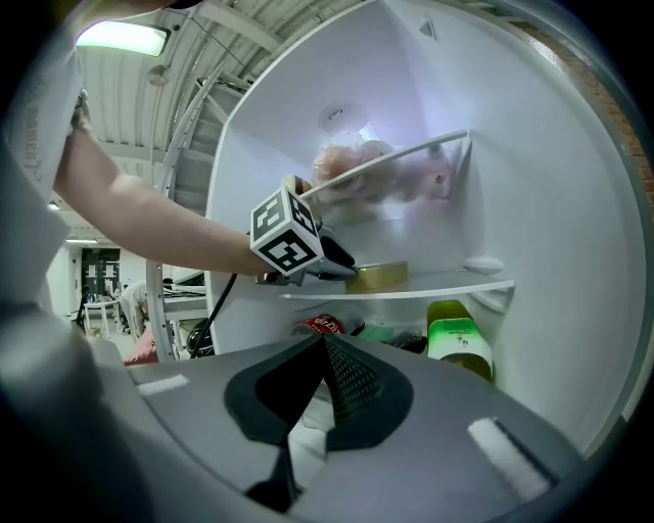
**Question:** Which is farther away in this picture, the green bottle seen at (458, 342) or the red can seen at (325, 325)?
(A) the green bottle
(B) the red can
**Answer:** (B) the red can

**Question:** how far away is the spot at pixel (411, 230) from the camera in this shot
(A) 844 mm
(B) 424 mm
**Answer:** (B) 424 mm

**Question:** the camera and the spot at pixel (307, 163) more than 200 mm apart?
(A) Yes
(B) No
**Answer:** (A) Yes

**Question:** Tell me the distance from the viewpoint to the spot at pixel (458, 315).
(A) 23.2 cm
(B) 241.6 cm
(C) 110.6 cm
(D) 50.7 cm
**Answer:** (A) 23.2 cm

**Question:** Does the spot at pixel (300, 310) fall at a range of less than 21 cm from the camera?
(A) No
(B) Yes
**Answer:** (A) No

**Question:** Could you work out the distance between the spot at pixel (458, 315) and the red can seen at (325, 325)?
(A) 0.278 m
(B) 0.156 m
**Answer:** (A) 0.278 m

